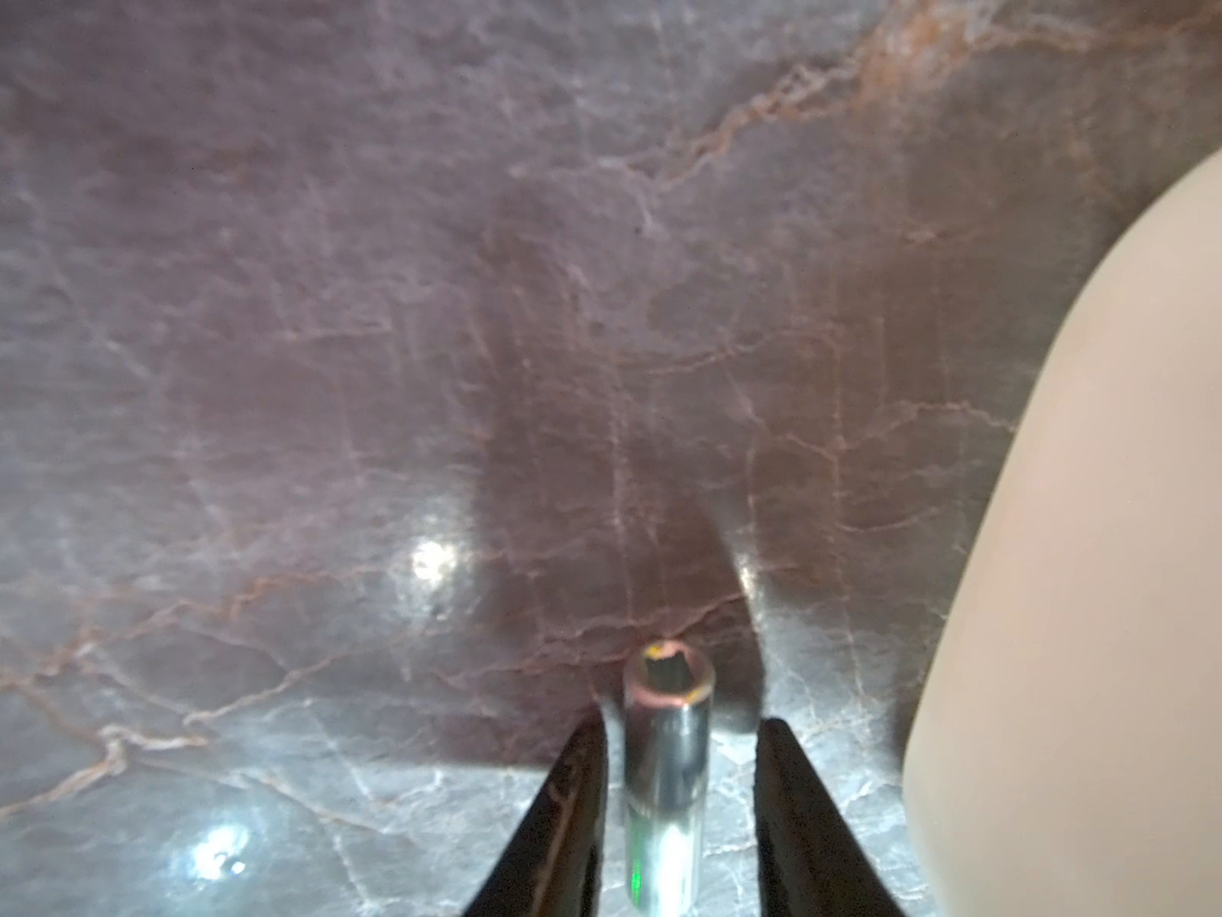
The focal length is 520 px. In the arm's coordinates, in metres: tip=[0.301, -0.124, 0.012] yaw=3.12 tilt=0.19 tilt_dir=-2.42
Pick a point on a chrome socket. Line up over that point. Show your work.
Chrome socket: pixel (667, 763)
Going straight down, the gripper lands at: (680, 746)
Error right in the image ≈ -0.003 m
Error up in the image ≈ 0.002 m
Image right, in the arm's axes = (cos(yaw), sin(yaw)) = (cos(3.12), sin(3.12)) = (-1.000, 0.022)
Image up, in the arm's axes = (-sin(yaw), cos(yaw)) = (-0.022, -1.000)
Move = error right × image right + error up × image up = -0.003 × (-1.000, 0.022) + 0.002 × (-0.022, -1.000) = (0.003, -0.002) m
New position = tip + move = (0.301, -0.124) + (0.003, -0.002) = (0.304, -0.126) m
Distance to move = √(0.003² + (-0.002)²) = 0.004 m
Lined up before the move (within 0.02 m)? 0.004 < 0.02, so yes
